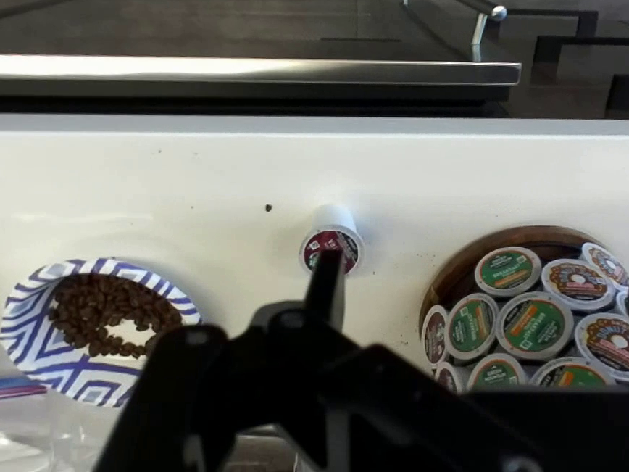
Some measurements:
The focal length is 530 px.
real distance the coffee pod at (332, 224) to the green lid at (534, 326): 154mm
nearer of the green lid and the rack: the green lid
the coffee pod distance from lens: 381mm
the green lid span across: 49mm
